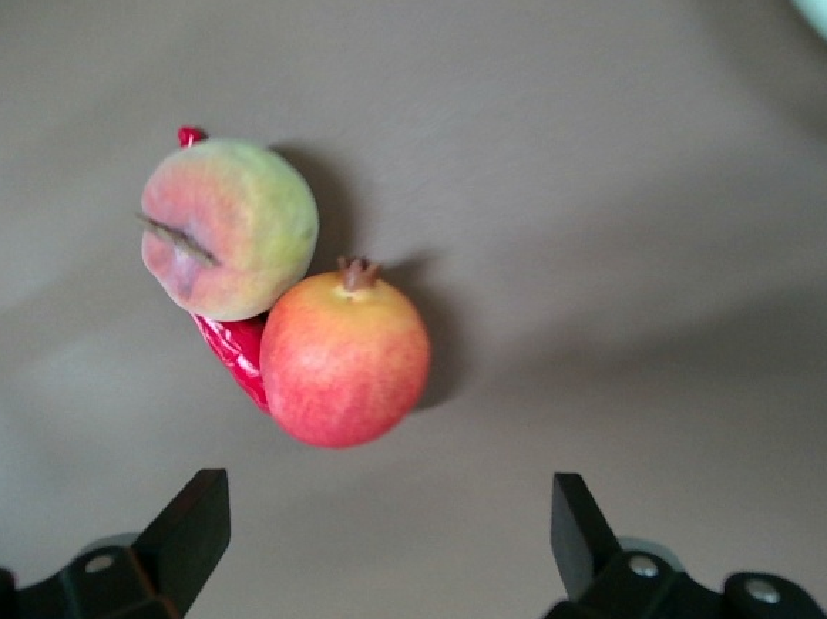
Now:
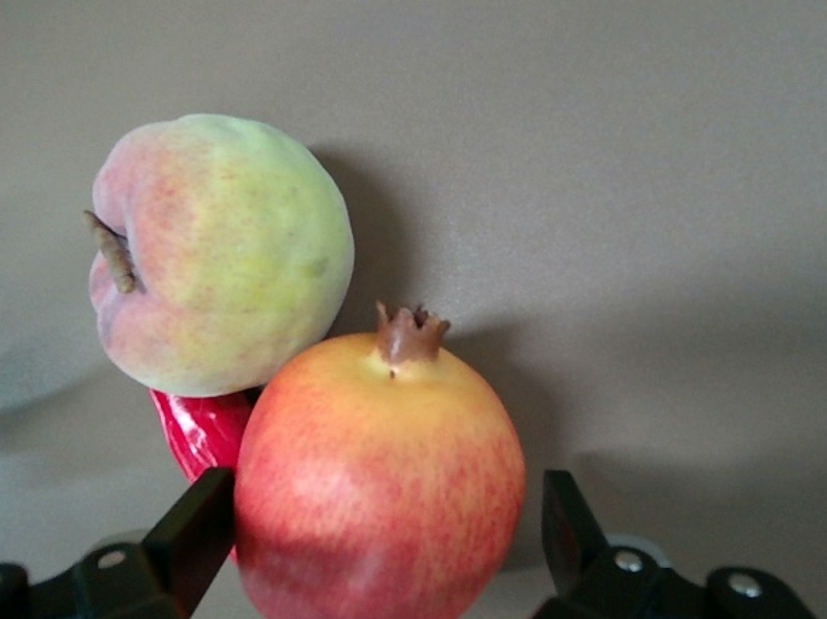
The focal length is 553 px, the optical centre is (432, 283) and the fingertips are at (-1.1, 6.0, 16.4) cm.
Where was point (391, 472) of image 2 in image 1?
[354, 350]
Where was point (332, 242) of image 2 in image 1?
[317, 219]
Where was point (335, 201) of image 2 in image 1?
[308, 190]
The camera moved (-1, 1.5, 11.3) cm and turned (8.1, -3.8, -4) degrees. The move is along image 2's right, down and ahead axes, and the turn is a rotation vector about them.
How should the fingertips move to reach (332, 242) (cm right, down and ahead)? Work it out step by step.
In image 1: (317, 219)
Lens distortion: small
Corrected for the turn = (317, 219) rotated by (-8.1, 3.8, 4) degrees = (357, 291)
Parallax in y = 291 − 242 = 49 px
Pixels from centre = 291 − 283 = 8 px
Depth = (focal length × move down − pixels from centre × move ahead) ÷ parallax = (553 × 1.5 − 8 × 11.3) ÷ 49 = (829.5 − 90.4) ÷ 49 = 739.1 ÷ 49 = 15.1 cm
Right of the camera = (x − centre x) × depth ÷ focal length = (332 − 432) × 15.1 ÷ 553 = -2.7 cm
Down from the camera = (y − centre y) × depth ÷ focal length = (242 − 283) × 15.1 ÷ 553 = -1.1 cm
Offset = (right, down, depth) − fingertips = (-2.7, -1.1, 15.1) − (-1.1, 6.0, 16.4) = (-1.6, -7.1, -1.3) cm
Between the fingers? no
